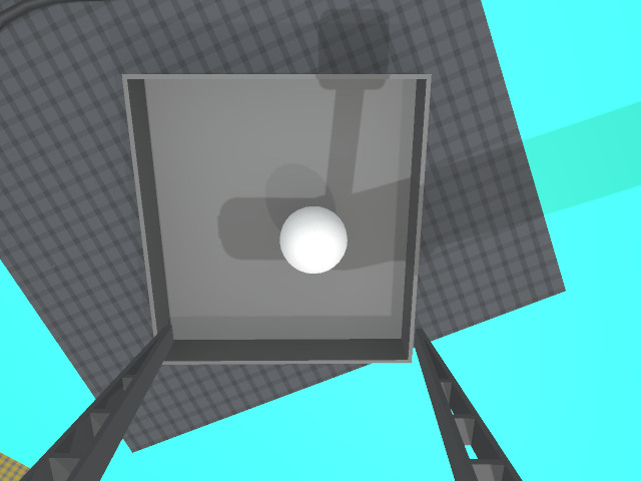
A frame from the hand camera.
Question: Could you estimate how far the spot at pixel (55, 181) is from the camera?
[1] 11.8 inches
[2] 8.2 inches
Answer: 1

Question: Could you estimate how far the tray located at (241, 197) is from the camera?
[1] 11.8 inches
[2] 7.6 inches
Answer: 1

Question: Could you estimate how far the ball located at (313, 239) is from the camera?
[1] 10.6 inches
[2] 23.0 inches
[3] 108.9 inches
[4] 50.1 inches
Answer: 1

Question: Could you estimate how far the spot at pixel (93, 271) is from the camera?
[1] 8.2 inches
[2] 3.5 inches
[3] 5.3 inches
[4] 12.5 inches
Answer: 4

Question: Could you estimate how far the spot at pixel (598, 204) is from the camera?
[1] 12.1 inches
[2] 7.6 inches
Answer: 1

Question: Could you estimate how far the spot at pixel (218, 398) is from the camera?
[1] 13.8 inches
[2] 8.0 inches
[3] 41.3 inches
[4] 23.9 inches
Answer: 1

